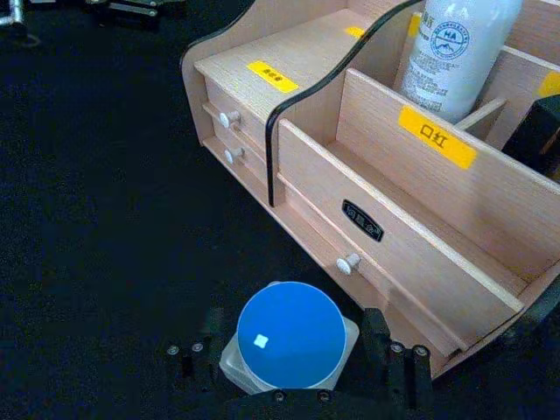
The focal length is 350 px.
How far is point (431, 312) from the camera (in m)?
0.183
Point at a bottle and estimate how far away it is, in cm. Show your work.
Pixel: (459, 52)
Edges: (418, 28), (493, 64)
Size in the image = sqrt((493 - 418)**2 + (64 - 28)**2) = 83 px
Actual size ~ 4.5 cm
Depth = focal length * actual size / size in the image = 350 * 4.5 / 83 = 19.0 cm
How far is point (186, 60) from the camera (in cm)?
27.2
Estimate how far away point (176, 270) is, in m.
0.251
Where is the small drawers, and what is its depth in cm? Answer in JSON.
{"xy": [350, 263], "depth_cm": 22.5}
